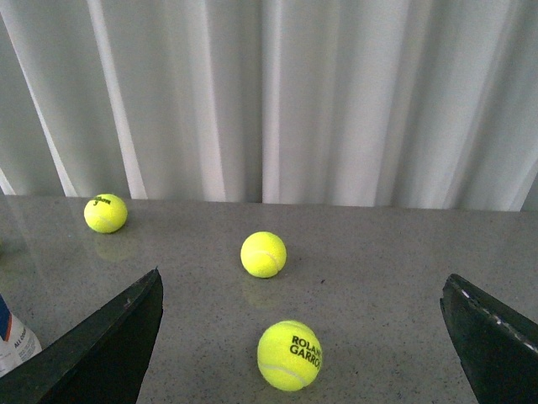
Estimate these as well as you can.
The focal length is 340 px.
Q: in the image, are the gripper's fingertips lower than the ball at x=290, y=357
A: No.
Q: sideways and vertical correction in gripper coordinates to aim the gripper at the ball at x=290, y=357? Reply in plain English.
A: To center the ball at x=290, y=357 on the tool axis, the gripper moves 12 mm to the right and 220 mm down.
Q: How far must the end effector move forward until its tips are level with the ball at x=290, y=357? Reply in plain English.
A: Depth-wise, along the approach, the ball at x=290, y=357 lies in front of the fingers by 132 mm.
